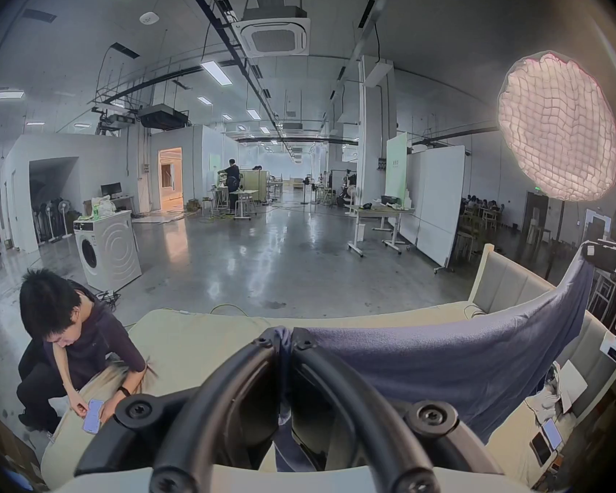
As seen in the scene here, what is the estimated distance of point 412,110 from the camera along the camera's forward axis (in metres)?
5.109

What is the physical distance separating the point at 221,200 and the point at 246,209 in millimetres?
988

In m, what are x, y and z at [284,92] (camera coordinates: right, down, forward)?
(-0.729, -5.227, 5.662)

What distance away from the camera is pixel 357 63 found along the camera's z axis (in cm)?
418.5

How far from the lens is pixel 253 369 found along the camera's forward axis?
2.81 inches

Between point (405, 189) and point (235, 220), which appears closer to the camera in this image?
point (405, 189)

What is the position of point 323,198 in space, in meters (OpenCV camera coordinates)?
(0.512, -1.583, 6.666)

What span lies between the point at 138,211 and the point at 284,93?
6.360m

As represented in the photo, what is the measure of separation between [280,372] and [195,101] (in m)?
7.842

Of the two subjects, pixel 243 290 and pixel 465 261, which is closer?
pixel 243 290

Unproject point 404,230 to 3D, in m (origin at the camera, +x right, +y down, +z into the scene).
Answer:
(2.025, -0.325, 4.008)

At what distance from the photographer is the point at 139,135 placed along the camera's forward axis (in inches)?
178.72

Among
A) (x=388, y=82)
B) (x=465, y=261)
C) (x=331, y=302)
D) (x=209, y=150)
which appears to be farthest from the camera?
(x=209, y=150)

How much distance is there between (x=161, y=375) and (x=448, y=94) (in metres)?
8.853

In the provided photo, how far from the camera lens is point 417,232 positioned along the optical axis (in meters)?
3.446

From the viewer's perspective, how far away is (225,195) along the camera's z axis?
584.8 cm

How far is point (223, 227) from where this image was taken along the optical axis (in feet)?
14.642

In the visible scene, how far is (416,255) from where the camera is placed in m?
3.262

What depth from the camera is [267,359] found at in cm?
8.0

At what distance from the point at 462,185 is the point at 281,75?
6061 millimetres

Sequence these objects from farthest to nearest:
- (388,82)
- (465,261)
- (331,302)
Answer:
(388,82), (465,261), (331,302)

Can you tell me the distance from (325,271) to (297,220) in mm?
2831

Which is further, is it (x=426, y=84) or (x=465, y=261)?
(x=426, y=84)
